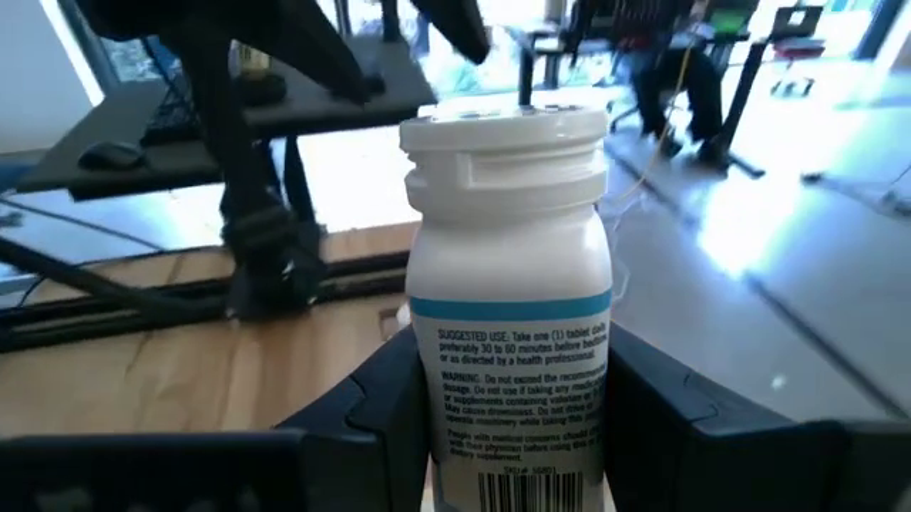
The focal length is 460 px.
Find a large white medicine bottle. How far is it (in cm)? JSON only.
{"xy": [511, 286], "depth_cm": 7.2}
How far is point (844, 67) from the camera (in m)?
4.154
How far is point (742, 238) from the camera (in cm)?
217.5
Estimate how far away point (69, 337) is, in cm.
59.6
